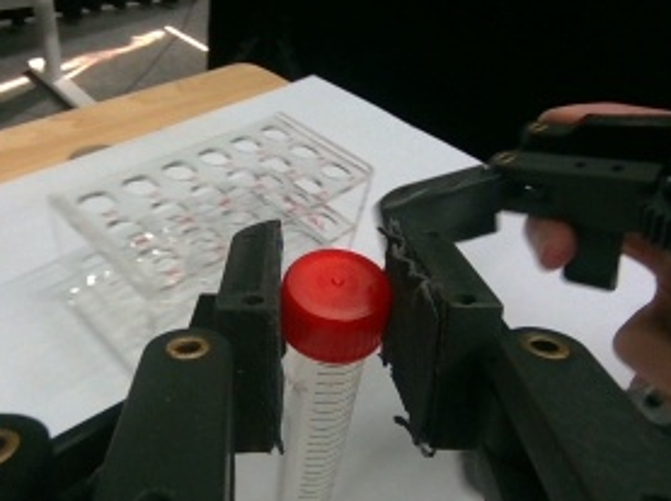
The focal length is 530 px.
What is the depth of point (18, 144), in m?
0.43
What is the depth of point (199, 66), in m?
1.94
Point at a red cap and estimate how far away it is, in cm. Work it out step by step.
Position in the image: (337, 296)
Edges: (336, 250), (336, 361)
Span in pixels = 361 - 250 = 111 px
Physical span ≈ 1.9 cm
Depth = focal length × physical span / span in pixels = 530 × 1.9 / 111 = 9.1 cm
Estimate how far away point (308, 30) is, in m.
1.41
